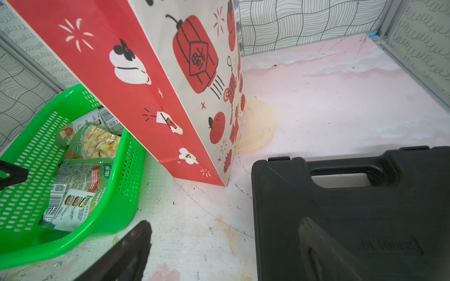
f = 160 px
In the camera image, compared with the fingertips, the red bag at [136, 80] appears higher.
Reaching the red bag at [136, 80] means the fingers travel 8.9 centimeters to the left, 6.5 centimeters up and 10.2 centimeters forward.
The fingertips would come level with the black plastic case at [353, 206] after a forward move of 5.3 centimeters.
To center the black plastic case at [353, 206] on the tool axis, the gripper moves 13.2 centimeters to the right and 4.4 centimeters down.
